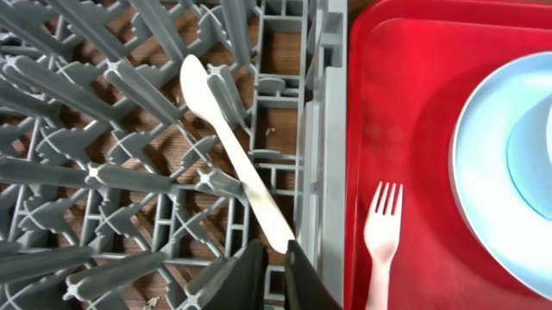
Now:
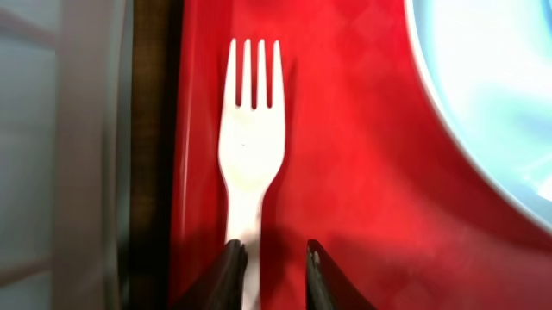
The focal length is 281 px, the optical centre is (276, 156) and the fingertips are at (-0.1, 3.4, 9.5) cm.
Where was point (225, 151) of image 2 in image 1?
[366, 235]
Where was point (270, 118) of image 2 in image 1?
[392, 221]
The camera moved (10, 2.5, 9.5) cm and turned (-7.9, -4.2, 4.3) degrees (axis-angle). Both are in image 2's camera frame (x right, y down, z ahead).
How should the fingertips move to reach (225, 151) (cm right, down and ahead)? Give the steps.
In image 1: (366, 235)
Lens distortion: small
With the camera's turn undone = (366, 235) rotated by (7.9, 4.2, -4.3) degrees = (391, 188)
Shift in x = 391 − 225 = 166 px
Pixels from centre = 391 − 276 = 115 px
Depth = (focal length × move right − pixels from centre × move ahead) ÷ shift = (281 × 10 − 115 × 9.5) ÷ 166 = (2810 − 1092.5) ÷ 166 = 1717.5 ÷ 166 = 10.3 cm
Right of the camera = (x − centre x) × depth ÷ focal length = (225 − 276) × 10.3 ÷ 281 = -1.9 cm
Down from the camera = (y − centre y) × depth ÷ focal length = (151 − 156) × 10.3 ÷ 281 = -0.2 cm
From the fingertips = (right, down, depth) − fingertips = (-1.9, -0.2, 10.3) − (-0.1, 3.4, 9.5) = (-1.8, -3.6, 0.8) cm
Between the fingers? no
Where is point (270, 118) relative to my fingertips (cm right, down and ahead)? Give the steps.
In image 1: (392, 221)
Lens distortion: small
With the camera's turn undone = (392, 221) rotated by (7.9, 4.2, -4.3) degrees = (417, 173)
Shift in x = 417 − 270 = 147 px
Pixels from centre = 417 − 276 = 141 px
Depth = (focal length × move right − pixels from centre × move ahead) ÷ shift = (281 × 10 − 141 × 9.5) ÷ 147 = (2810 − 1339.5) ÷ 147 = 1470.5 ÷ 147 = 10.0 cm
Right of the camera = (x − centre x) × depth ÷ focal length = (270 − 276) × 10.0 ÷ 281 = -0.2 cm
Down from the camera = (y − centre y) × depth ÷ focal length = (118 − 156) × 10.0 ÷ 281 = -1.4 cm
From the fingertips = (right, down, depth) − fingertips = (-0.2, -1.4, 10.0) − (-0.1, 3.4, 9.5) = (-0.1, -4.8, 0.5) cm
Between the fingers? no
